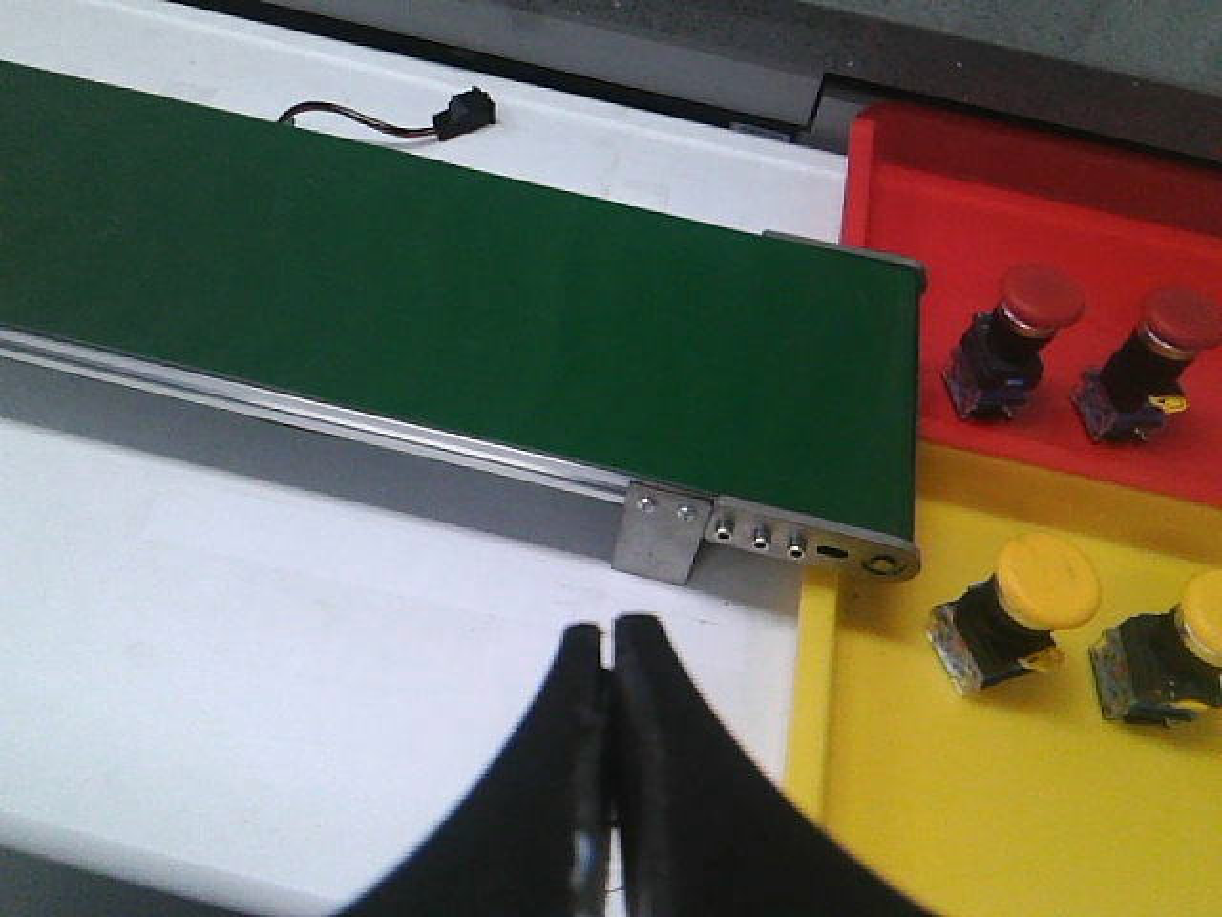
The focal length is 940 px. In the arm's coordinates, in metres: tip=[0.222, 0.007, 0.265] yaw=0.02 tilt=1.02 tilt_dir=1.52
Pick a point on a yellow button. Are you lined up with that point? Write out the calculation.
Yellow button: pixel (1045, 577)
Where the gripper would land, going straight down: below the picture
Gap right in the picture ≈ 0.175 m
Gap up in the picture ≈ 0.123 m
Picture right, in the arm's axes = (cos(yaw), sin(yaw)) = (cos(0.02), sin(0.02)) = (1.000, 0.020)
Picture up, in the arm's axes = (-sin(yaw), cos(yaw)) = (-0.020, 1.000)
Move = gap right × picture right + gap up × picture up = 0.175 × (1.000, 0.020) + 0.123 × (-0.020, 1.000) = (0.173, 0.127) m
Target = tip + move = (0.222, 0.007) + (0.173, 0.127) = (0.395, 0.134) m
Distance to move = √(0.173² + 0.127²) = 0.215 m
Lined up (within 0.02 m)? 0.215 ≥ 0.02, so no
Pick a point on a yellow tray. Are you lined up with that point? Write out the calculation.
Yellow tray: pixel (1003, 803)
Where the gripper would land, going straight down: below the picture
Gap right in the picture ≈ 0.175 m
Gap up in the picture ≈ 0.065 m
Picture right, in the arm's axes = (cos(yaw), sin(yaw)) = (cos(0.02), sin(0.02)) = (1.000, 0.020)
Picture up, in the arm's axes = (-sin(yaw), cos(yaw)) = (-0.020, 1.000)
Move = gap right × picture right + gap up × picture up = 0.175 × (1.000, 0.020) + 0.065 × (-0.020, 1.000) = (0.174, 0.069) m
Target = tip + move = (0.222, 0.007) + (0.174, 0.069) = (0.396, 0.076) m
Distance to move = √(0.174² + 0.069²) = 0.187 m
Lined up (within 0.02 m)? 0.187 ≥ 0.02, so no
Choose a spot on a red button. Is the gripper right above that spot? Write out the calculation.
Red button: pixel (1041, 295)
Where the gripper would land, going straight down: below the picture
Gap right in the picture ≈ 0.211 m
Gap up in the picture ≈ 0.262 m
Picture right, in the arm's axes = (cos(yaw), sin(yaw)) = (cos(0.02), sin(0.02)) = (1.000, 0.020)
Picture up, in the arm's axes = (-sin(yaw), cos(yaw)) = (-0.020, 1.000)
Move = gap right × picture right + gap up × picture up = 0.211 × (1.000, 0.020) + 0.262 × (-0.020, 1.000) = (0.206, 0.266) m
Target = tip + move = (0.222, 0.007) + (0.206, 0.266) = (0.428, 0.273) m
Distance to move = √(0.206² + 0.266²) = 0.336 m
Lined up (within 0.02 m)? 0.336 ≥ 0.02, so no
